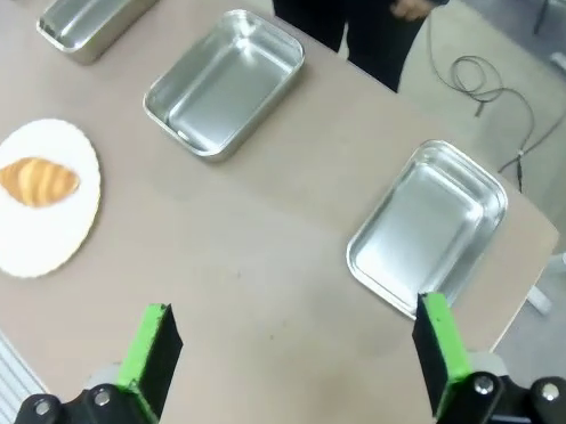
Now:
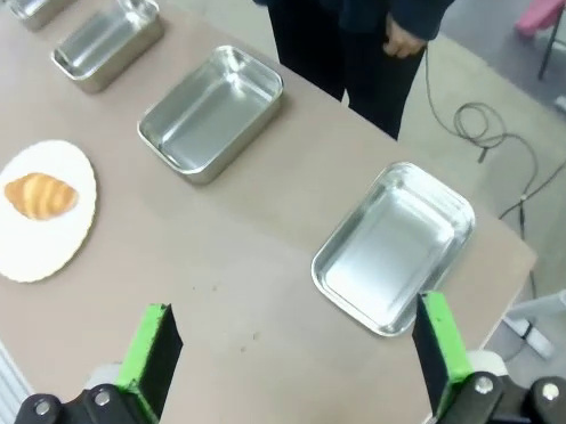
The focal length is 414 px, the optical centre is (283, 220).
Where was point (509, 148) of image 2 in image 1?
[506, 103]
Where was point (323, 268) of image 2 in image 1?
[354, 251]
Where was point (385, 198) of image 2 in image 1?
[414, 176]
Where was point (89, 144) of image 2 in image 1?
[87, 121]
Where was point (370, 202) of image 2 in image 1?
[400, 180]
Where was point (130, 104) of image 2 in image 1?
[130, 74]
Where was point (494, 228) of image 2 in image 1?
[524, 208]
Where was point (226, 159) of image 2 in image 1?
[244, 135]
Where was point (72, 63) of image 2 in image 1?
[60, 32]
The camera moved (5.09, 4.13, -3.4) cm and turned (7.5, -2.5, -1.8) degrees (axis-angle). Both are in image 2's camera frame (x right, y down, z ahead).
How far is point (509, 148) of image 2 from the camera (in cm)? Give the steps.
In image 1: (506, 103)
Lens distortion: too large to triangulate
Estimated depth ≈ 148.2 cm
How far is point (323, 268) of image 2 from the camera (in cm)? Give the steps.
In image 1: (354, 251)
Lens distortion: small
With the camera's turn undone = (354, 251) rotated by (-7.5, 2.5, 1.8) degrees = (372, 309)
Shift in x = 372 - 323 = 49 px
Pixels from centre = 372 - 283 = 89 px
Depth = (focal length · move right - pixels from centre · move ahead) / shift = (414 · 5.09 - 89 · (-3.4)) / 49 = (2107.26 - (-302.6)) / 49 = 2409.86 / 49 = 49.2 cm
